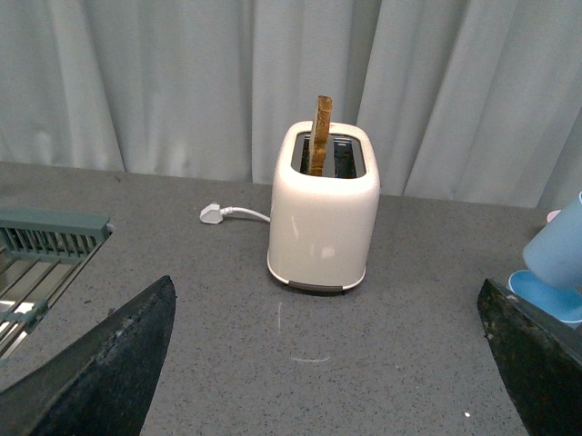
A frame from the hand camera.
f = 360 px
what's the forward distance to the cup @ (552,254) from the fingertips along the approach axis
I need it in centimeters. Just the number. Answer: 24.2
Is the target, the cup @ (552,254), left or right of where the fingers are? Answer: right
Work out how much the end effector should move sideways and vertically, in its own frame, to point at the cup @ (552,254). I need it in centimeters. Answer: 27.5 right, 15.5 down
